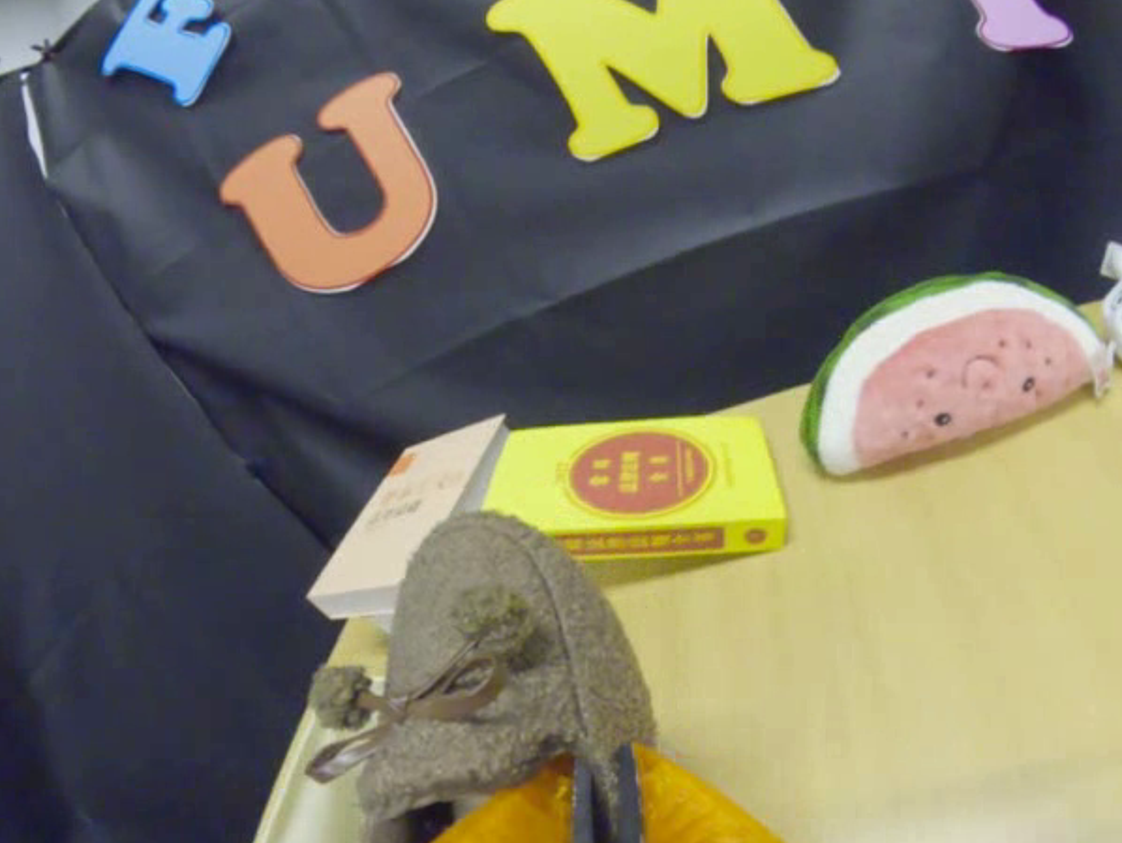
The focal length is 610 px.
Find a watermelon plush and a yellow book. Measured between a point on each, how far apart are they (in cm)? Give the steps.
Watermelon plush: at (969, 348), depth ≈ 44.4 cm
Yellow book: at (636, 489), depth ≈ 54.2 cm
Gap across the image ≈ 31.3 cm
Depth gap = 54.2 - 44.4 = 9.8 cm
Distance = sqrt(gap across the image^2 + depth gap^2) = sqrt(31.3^2 + 9.8^2) = 32.8 cm
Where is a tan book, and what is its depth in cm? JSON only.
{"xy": [436, 485], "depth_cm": 64.5}
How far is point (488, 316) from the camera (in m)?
0.783
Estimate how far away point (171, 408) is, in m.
0.788
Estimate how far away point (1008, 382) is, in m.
0.447
